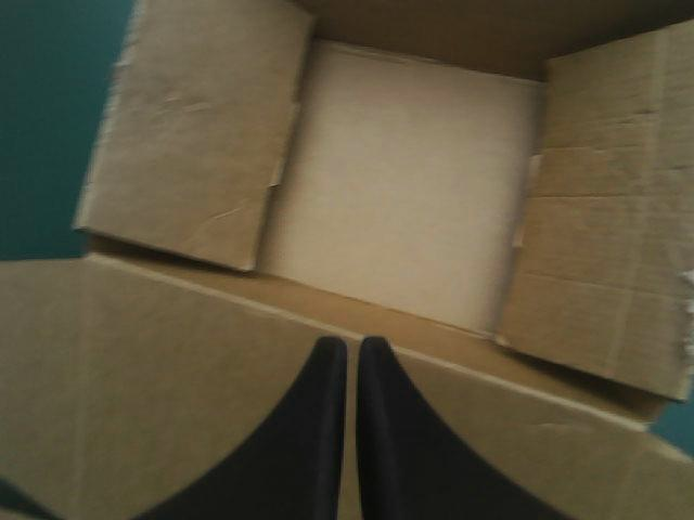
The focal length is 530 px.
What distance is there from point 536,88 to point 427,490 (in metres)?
0.30

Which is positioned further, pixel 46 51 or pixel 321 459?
pixel 46 51

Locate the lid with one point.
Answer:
[164, 358]

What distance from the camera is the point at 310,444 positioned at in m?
0.08

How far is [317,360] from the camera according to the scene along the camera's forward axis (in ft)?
0.34

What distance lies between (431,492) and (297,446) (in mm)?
20

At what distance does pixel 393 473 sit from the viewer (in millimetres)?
70

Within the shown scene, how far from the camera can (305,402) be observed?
0.09 meters

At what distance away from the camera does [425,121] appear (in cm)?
33.2

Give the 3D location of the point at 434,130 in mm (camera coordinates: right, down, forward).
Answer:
(54, -64, 330)

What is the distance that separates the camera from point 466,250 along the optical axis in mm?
317

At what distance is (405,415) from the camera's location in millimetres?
86

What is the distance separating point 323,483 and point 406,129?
0.936 ft

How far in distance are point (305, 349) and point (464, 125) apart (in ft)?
0.60

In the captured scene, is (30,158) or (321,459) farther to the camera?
(30,158)

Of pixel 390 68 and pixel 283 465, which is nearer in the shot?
pixel 283 465

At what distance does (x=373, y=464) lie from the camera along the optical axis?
0.08 metres

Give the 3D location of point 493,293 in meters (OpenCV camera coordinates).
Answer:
(0.085, 0.034, 0.310)
